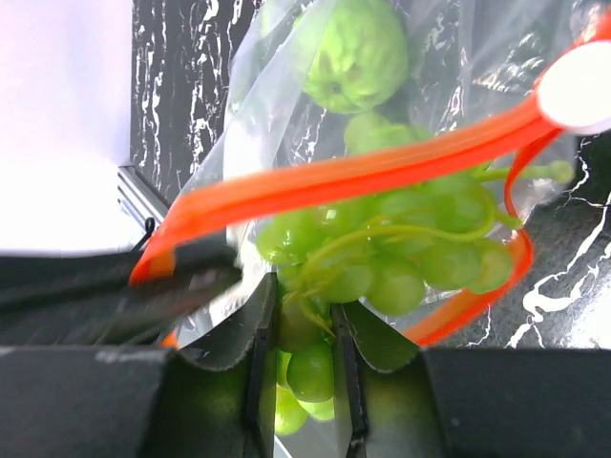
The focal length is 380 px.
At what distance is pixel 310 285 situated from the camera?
0.115 metres

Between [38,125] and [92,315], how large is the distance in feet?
2.263

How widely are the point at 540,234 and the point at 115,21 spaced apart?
69.0 cm

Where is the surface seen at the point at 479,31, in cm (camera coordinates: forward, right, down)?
(22.2, 10.2, -12.1)

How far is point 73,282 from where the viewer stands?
9.1cm

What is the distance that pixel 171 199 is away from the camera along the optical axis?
58.4 centimetres

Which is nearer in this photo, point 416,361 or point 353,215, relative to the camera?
point 416,361

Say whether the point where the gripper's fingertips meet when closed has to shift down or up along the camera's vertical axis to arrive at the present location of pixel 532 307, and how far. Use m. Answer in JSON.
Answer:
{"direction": "down", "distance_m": 0.027}

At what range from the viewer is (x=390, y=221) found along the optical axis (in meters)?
0.112

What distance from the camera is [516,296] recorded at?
0.776ft

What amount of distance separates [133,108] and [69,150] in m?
0.149

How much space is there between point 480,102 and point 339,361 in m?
0.197

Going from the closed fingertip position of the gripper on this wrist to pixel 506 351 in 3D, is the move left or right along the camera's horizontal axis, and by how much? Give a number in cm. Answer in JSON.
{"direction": "right", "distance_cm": 2.0}

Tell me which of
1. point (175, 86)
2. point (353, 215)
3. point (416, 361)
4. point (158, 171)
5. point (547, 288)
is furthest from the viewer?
point (158, 171)

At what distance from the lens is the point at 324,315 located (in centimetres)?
11.6

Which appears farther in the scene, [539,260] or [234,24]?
[234,24]

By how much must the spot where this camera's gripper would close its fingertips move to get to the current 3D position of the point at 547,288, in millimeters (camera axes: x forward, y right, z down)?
(73, 145, 14)

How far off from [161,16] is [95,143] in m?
0.297

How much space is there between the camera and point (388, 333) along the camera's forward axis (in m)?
0.086

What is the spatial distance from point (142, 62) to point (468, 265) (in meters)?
0.624

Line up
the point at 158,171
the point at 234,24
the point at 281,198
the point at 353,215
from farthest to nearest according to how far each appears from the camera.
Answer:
the point at 158,171 > the point at 234,24 > the point at 353,215 > the point at 281,198

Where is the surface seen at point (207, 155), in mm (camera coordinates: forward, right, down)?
(482, -131, -101)

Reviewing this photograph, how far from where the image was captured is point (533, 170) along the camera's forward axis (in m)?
0.212

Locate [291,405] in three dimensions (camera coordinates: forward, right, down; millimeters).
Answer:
(126, -6, 58)

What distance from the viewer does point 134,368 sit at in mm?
33

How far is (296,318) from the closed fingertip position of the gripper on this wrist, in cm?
3.5

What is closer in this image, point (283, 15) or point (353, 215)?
point (353, 215)
